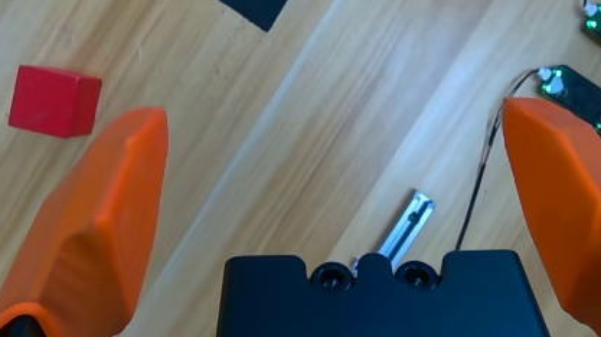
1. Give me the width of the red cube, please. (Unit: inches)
2.0 inches
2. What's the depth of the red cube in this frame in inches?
14.0 inches
